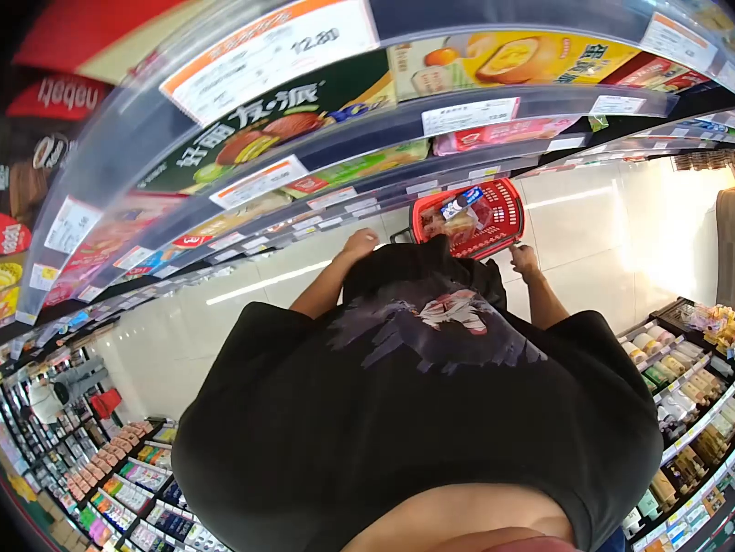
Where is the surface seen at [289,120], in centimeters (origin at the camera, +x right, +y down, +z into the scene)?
(-6.3, -12.4, 19.5)

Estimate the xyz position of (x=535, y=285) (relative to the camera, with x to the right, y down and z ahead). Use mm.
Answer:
(352, 19, 520)

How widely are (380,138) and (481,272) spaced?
0.36 meters

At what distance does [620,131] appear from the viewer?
0.33 m

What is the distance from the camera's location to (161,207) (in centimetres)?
25.1

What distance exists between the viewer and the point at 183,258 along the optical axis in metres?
0.60

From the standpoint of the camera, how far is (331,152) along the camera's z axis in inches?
10.54

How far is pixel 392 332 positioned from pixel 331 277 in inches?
11.48

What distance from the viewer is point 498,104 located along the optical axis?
8.58 inches

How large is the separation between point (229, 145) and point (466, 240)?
1.20 metres

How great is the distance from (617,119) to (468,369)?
1.891 ft

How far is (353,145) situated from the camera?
0.27 metres

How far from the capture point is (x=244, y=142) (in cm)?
20.1

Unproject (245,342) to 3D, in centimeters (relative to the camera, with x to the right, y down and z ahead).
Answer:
(-14.9, 8.0, 31.7)

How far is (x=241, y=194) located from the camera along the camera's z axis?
0.29 meters

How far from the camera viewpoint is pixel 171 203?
0.827 ft
